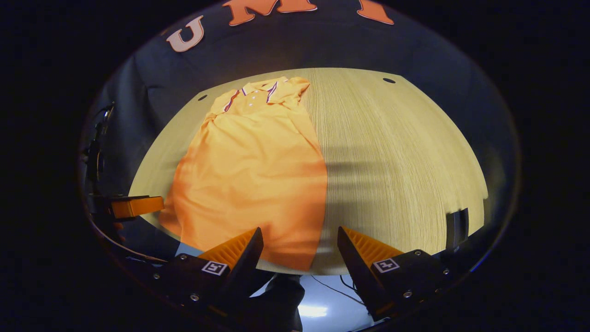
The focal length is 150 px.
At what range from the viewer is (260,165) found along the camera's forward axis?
0.728ft

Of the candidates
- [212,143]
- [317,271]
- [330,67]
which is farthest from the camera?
[330,67]

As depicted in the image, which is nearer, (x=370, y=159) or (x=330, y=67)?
(x=370, y=159)

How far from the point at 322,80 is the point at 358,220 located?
47.2 cm

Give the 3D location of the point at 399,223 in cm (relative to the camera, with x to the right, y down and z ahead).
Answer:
(13.3, 7.7, 14.2)

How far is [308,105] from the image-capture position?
1.002ft

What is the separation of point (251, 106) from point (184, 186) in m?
0.267

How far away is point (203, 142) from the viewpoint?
271mm

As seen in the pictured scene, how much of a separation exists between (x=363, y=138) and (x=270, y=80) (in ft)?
1.362

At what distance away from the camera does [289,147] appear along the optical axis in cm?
23.3

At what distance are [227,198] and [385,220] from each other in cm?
21.7

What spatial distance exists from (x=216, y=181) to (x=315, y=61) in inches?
25.61

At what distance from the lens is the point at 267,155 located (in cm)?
23.1

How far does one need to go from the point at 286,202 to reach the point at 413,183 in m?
0.187

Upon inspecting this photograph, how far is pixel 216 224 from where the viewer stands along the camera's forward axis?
176 mm

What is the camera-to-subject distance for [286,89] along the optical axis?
34.1 centimetres

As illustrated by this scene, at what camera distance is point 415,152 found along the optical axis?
0.192 metres

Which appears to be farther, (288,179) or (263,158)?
(263,158)

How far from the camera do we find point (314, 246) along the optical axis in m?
0.149

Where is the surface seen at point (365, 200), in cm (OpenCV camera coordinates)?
(8.9, 4.3, 17.0)

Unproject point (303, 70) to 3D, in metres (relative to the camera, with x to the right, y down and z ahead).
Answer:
(0.032, -0.474, 0.487)

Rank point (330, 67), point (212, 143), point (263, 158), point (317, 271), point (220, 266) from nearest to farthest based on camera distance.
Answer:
point (220, 266), point (317, 271), point (263, 158), point (212, 143), point (330, 67)

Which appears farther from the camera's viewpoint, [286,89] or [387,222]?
[286,89]
